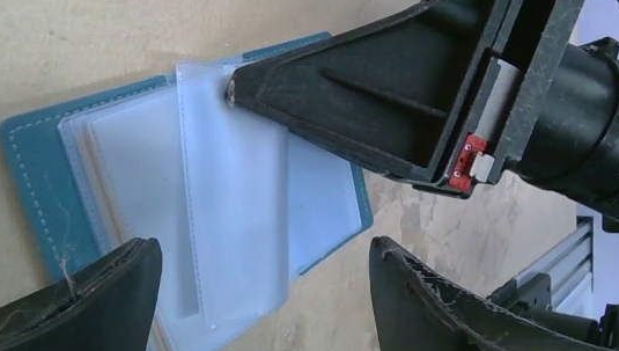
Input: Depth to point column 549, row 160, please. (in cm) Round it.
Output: 19 centimetres
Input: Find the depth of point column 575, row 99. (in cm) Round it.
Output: 18 centimetres
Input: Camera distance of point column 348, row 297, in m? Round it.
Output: 0.27 metres
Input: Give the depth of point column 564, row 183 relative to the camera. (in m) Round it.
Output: 0.20 metres
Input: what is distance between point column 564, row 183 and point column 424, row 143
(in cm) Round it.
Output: 7 centimetres
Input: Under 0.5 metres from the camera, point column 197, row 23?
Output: yes
